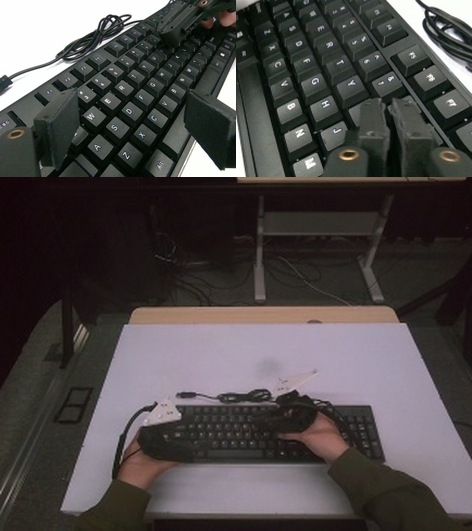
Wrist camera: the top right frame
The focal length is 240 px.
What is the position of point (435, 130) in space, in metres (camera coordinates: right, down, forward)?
(0.040, 0.021, 0.112)

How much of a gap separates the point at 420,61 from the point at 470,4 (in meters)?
0.088

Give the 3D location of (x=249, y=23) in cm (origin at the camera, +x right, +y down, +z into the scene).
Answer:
(-8.7, -5.5, 20.4)

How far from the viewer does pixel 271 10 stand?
0.205 metres

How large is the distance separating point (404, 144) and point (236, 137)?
0.435ft

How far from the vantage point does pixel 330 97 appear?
5.48 inches

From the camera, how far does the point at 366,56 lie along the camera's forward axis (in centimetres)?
14.8

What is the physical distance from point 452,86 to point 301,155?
3.49 inches

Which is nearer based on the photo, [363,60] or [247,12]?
[363,60]

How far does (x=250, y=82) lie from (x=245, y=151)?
1.92 inches

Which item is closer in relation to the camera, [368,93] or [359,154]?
[359,154]

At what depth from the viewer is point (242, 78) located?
16.7cm

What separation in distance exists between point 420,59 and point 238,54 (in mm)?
133

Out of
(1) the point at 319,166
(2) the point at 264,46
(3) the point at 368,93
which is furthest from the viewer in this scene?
(2) the point at 264,46

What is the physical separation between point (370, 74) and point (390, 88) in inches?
0.66

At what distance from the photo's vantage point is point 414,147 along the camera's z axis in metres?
0.068

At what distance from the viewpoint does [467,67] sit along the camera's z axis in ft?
0.499

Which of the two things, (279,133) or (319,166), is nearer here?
(319,166)

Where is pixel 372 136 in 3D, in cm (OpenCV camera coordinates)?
(0.6, 1.4, 7.0)

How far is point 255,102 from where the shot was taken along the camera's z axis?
0.153m

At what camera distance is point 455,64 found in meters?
0.156

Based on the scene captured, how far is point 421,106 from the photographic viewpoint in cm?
12.5

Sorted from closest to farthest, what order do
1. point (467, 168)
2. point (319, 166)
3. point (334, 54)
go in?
1. point (467, 168)
2. point (319, 166)
3. point (334, 54)
